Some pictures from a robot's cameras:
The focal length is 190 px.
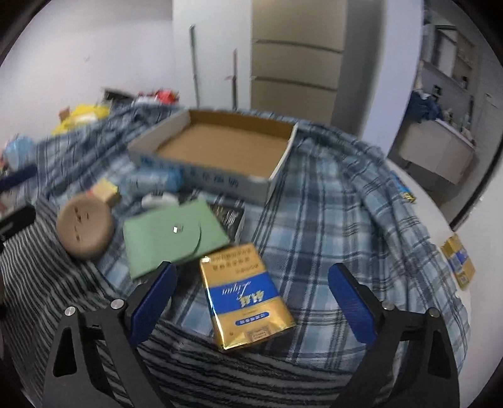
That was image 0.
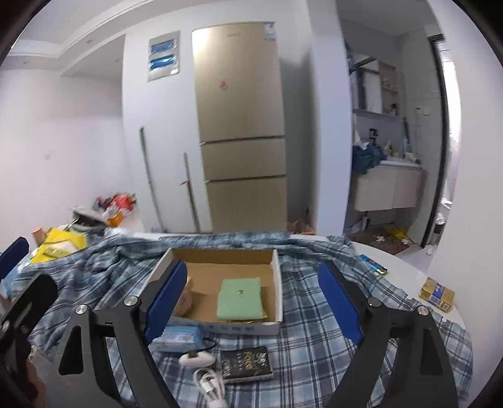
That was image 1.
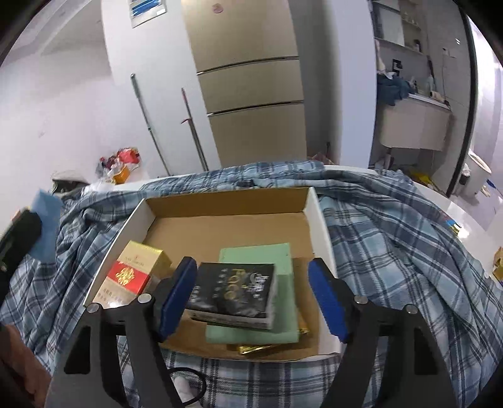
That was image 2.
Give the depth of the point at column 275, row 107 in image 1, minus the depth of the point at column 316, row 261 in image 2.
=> 93.1 centimeters
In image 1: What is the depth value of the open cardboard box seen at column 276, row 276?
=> ~33.7 centimeters
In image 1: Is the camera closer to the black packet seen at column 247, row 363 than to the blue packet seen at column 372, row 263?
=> yep
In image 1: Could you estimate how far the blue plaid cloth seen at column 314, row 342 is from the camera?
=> ~22.8 centimeters
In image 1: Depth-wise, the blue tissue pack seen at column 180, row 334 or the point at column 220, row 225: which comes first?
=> the blue tissue pack seen at column 180, row 334
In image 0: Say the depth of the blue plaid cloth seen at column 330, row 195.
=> ~25.3 centimeters
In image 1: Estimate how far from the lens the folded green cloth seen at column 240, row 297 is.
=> ~29.5 centimeters
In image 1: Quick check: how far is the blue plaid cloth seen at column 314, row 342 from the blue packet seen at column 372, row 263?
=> ~23.4 centimeters
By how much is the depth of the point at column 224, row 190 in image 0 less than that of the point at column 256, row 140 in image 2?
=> 80.6 centimeters
